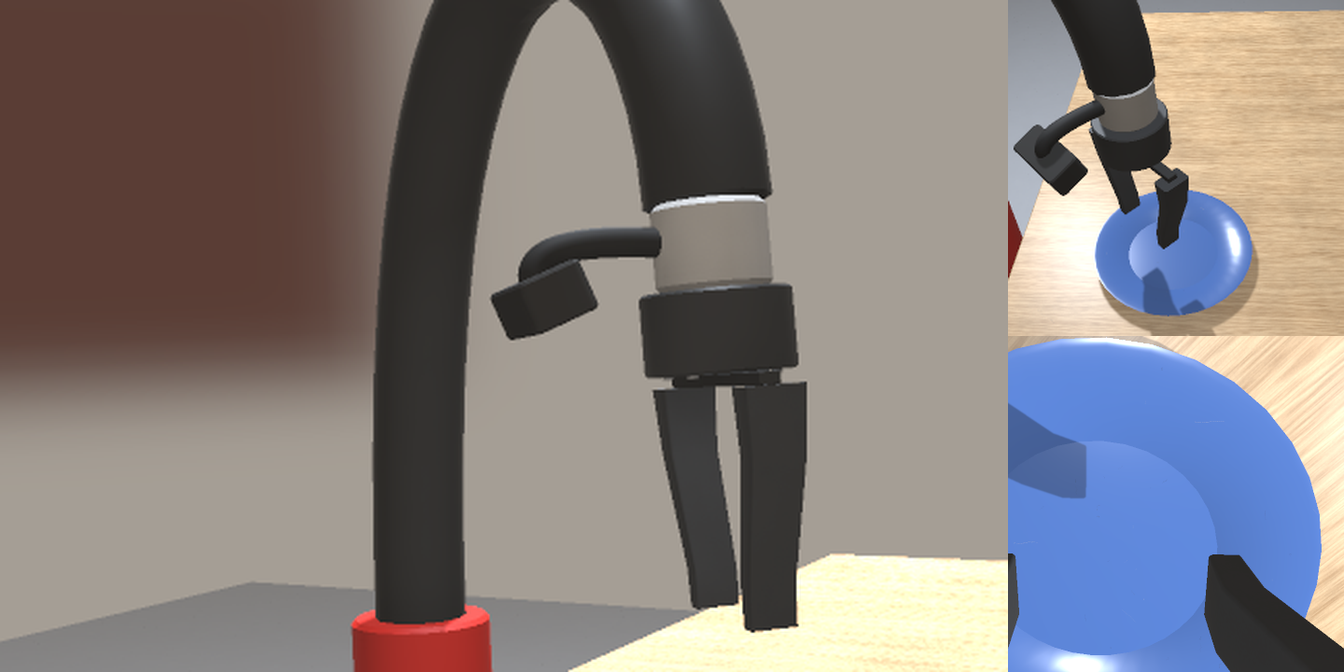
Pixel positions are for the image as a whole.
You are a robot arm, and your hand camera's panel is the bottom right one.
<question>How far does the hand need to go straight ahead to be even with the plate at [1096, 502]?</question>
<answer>approx. 2.4 in</answer>
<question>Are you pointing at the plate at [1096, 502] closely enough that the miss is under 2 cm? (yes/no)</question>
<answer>yes</answer>
